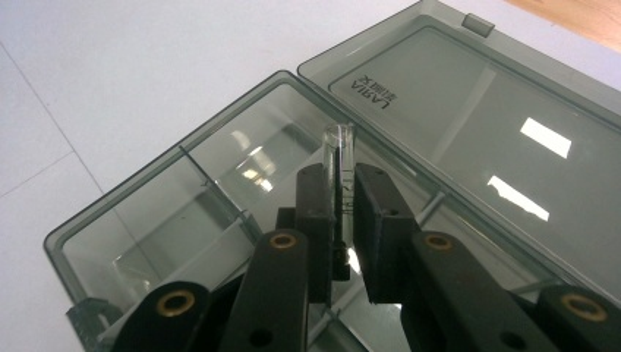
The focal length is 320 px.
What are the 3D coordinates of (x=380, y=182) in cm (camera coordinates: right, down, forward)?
(2.0, 0.2, 8.9)

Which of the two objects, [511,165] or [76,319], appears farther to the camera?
[511,165]

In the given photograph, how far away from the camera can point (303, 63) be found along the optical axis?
0.711ft

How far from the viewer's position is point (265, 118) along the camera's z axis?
0.643ft

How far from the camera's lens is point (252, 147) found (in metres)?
0.189

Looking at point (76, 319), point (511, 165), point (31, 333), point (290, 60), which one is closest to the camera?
point (76, 319)

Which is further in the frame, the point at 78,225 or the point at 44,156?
the point at 44,156

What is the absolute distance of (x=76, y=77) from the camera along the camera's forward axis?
22.4 centimetres

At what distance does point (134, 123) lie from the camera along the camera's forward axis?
0.202 metres

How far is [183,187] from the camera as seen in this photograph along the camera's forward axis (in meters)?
0.177

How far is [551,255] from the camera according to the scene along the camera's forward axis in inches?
6.00

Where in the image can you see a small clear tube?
[339, 157]

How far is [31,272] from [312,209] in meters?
0.168

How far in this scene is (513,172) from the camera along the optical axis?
6.90 inches

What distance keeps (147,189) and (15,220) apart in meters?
0.074

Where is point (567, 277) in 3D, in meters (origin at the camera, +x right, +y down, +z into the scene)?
(0.120, 0.047, 0.147)

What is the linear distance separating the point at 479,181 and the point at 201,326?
0.165 metres

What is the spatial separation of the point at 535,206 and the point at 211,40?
0.235 meters
